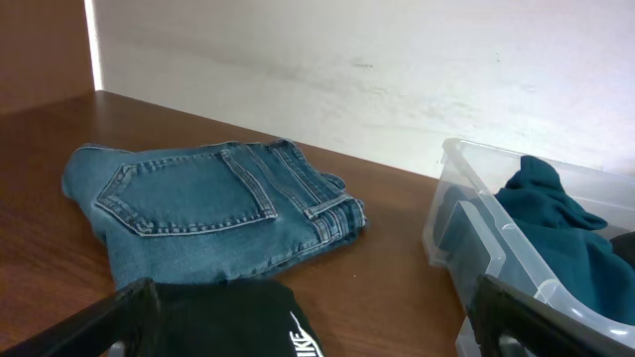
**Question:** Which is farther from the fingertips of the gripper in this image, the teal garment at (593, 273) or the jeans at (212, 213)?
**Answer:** the teal garment

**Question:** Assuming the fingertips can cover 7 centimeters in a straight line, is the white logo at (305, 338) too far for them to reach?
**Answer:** yes

